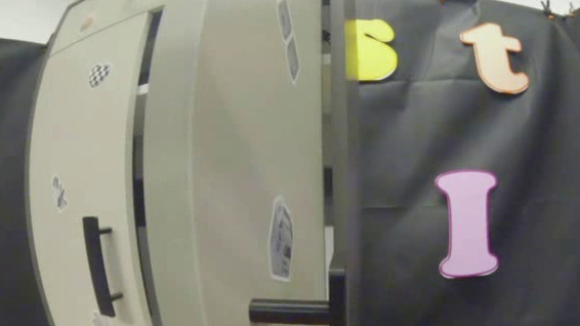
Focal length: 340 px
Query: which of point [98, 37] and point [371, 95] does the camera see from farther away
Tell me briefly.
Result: That would be point [371, 95].
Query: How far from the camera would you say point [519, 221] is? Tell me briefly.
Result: Point [519, 221] sits about 72.4 centimetres away.
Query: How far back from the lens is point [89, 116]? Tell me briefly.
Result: Looks like 41.4 centimetres.
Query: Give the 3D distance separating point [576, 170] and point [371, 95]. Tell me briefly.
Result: Close to 65.1 centimetres.
